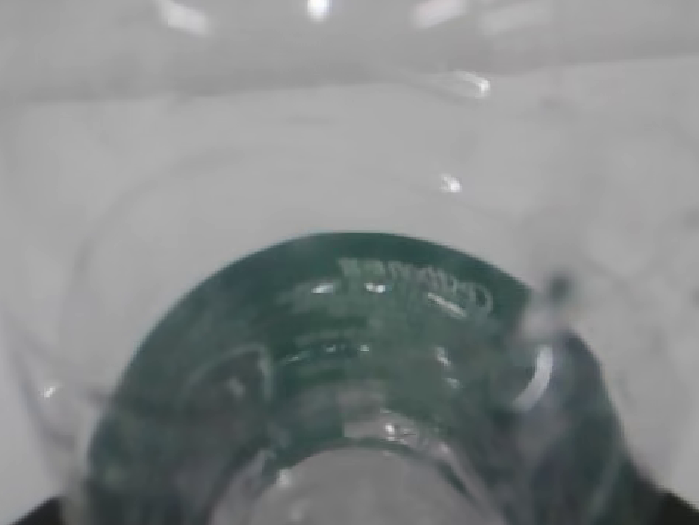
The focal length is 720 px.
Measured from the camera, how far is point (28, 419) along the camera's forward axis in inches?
8.66

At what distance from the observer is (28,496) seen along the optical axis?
196 millimetres

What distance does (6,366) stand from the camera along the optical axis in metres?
0.237

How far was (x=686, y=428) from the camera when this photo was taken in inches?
7.16

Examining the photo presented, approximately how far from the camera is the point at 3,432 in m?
0.215

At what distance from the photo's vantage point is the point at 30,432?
0.213 m

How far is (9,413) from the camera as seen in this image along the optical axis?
0.221 meters
